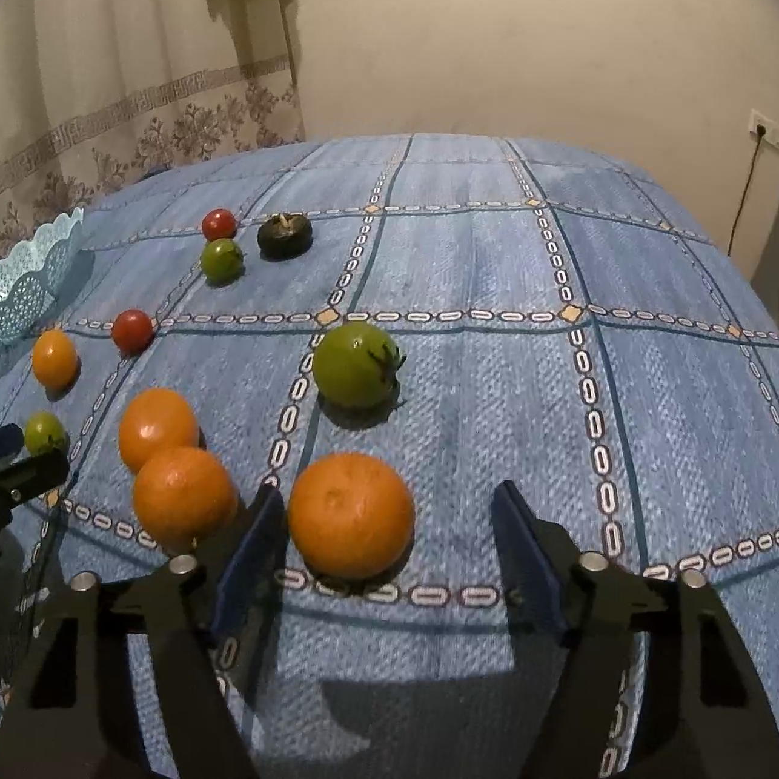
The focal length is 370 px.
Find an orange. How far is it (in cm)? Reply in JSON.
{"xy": [349, 509], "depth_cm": 9.6}
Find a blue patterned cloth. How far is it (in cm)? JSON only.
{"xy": [591, 356], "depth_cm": 15.0}
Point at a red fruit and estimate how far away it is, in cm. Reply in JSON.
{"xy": [134, 331], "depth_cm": 18.0}
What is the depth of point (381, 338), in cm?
13.7
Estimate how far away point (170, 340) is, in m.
0.19
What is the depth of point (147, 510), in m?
0.10
